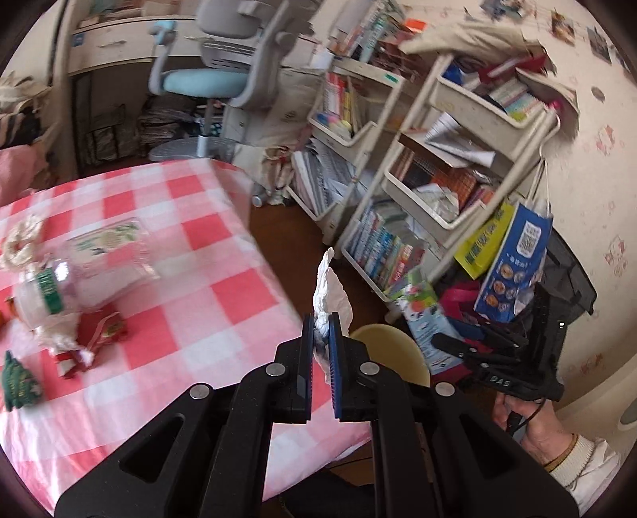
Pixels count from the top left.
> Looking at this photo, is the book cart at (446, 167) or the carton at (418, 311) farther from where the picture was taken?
the book cart
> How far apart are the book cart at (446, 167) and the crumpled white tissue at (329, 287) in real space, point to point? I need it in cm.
Best guess: 47.0cm.
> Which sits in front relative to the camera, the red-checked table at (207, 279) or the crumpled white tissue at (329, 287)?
I'd say the crumpled white tissue.
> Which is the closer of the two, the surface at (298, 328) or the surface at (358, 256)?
The nearer one is the surface at (298, 328).
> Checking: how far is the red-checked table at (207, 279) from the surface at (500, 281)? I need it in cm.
Best guess: 55.5cm.
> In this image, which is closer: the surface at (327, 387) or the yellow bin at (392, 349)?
The surface at (327, 387), by the look of it.
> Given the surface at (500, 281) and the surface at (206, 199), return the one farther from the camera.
The surface at (500, 281) is more distant.
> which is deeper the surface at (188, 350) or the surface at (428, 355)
The surface at (428, 355) is more distant.
